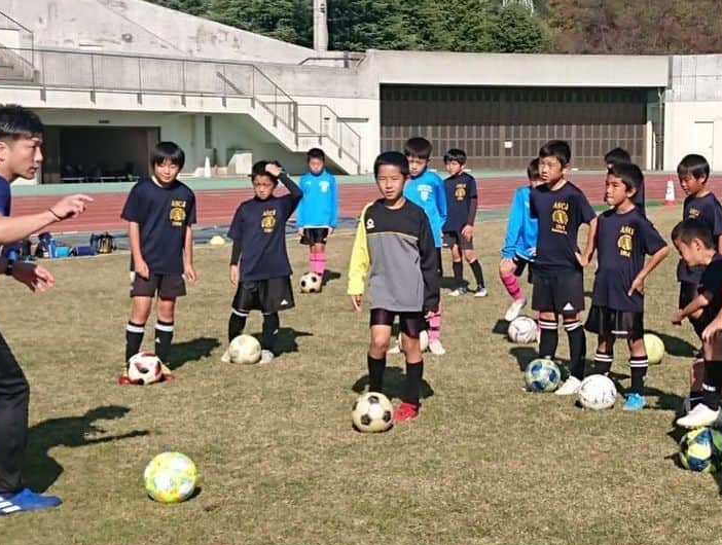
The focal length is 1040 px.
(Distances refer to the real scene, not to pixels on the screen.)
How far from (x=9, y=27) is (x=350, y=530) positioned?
3673cm

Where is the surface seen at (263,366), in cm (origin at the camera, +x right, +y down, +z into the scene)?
(-90, 87, 962)

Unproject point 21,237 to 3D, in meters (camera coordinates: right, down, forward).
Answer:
(-1.71, -0.18, 5.20)

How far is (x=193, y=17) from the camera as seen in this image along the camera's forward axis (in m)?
44.6

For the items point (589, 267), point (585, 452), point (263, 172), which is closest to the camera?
point (585, 452)

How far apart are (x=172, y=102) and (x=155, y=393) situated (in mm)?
28786

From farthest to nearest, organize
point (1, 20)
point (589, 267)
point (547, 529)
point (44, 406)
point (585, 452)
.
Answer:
point (1, 20)
point (589, 267)
point (44, 406)
point (585, 452)
point (547, 529)

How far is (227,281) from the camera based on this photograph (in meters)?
15.5

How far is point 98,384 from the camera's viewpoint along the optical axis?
352 inches

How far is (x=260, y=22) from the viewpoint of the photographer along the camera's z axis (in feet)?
164

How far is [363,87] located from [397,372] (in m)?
33.5

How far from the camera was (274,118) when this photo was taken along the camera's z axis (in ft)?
127

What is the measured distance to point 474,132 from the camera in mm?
45012

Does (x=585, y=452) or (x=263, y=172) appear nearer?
(x=585, y=452)

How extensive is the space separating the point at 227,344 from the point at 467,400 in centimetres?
326

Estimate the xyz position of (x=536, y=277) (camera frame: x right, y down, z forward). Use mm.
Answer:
(1461, 40, 8746)

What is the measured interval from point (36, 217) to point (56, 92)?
30021 mm

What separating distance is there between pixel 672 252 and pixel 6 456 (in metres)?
14.2

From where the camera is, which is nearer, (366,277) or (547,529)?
(547,529)

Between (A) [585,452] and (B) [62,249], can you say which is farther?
(B) [62,249]

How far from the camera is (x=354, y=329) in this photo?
11.5 metres

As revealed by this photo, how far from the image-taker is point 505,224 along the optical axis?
24.4 m

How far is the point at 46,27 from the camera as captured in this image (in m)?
42.6
